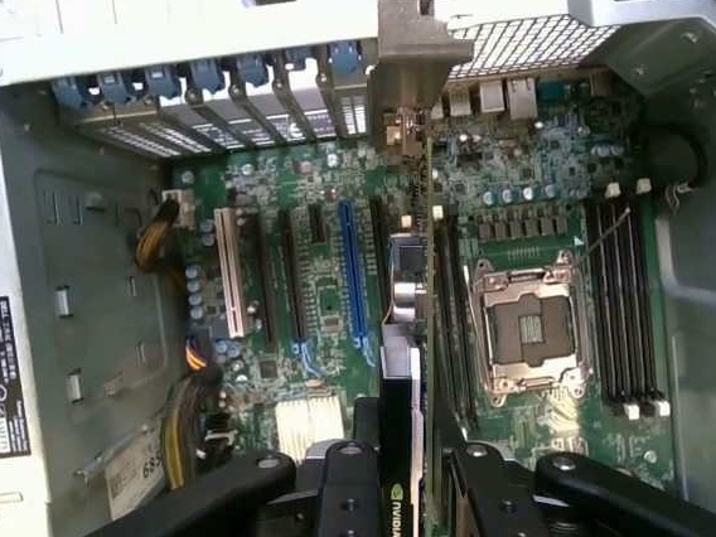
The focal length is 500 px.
> The spot at (625, 219) is how far from the camera? No need to be exact.
33 cm.
> distance the spot at (625, 219) and the spot at (214, 192)
No need to be exact.
28 cm.
> Is the camera closer to the spot at (712, 275) than to the spot at (57, 482)?
No.
